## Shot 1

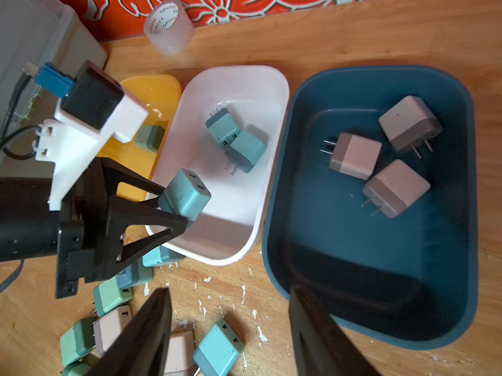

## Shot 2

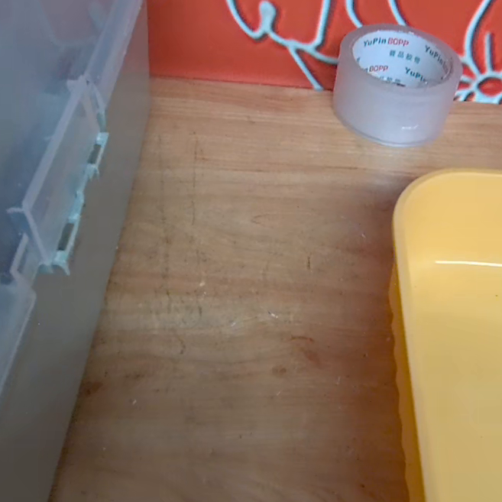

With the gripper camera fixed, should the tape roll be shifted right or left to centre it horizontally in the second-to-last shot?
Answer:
right
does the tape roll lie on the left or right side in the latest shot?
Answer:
right
